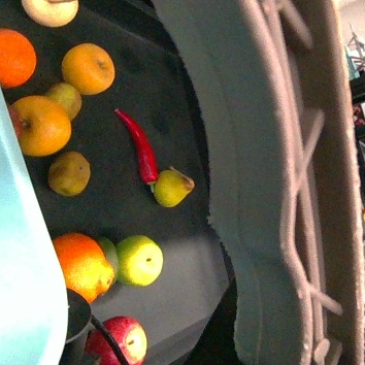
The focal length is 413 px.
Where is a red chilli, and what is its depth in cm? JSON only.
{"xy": [138, 145], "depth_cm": 76.8}
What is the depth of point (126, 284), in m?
0.64
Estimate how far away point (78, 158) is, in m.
0.59
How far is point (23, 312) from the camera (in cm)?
23.6
